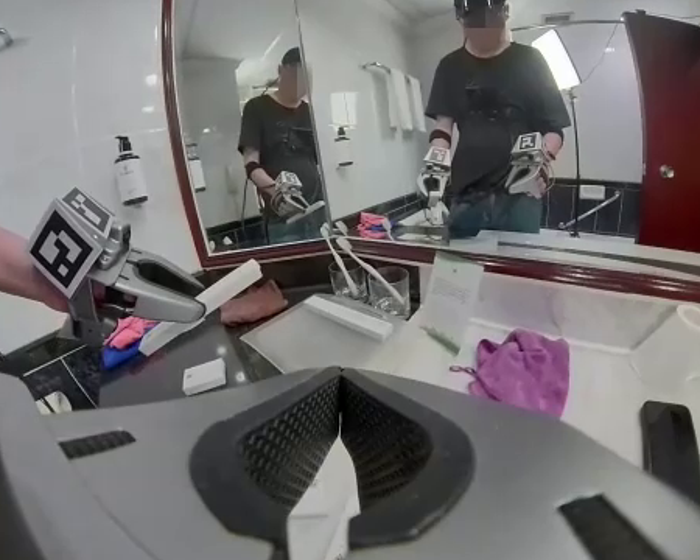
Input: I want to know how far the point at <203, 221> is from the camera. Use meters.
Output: 0.571 m.
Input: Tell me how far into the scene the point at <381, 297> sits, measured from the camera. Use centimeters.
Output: 45.3 cm.
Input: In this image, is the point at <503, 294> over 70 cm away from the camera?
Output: No.
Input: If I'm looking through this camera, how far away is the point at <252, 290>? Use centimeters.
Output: 63.8 cm.
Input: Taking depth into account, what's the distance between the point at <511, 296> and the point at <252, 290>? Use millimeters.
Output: 614 mm.
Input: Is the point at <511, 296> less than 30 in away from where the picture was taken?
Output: Yes.
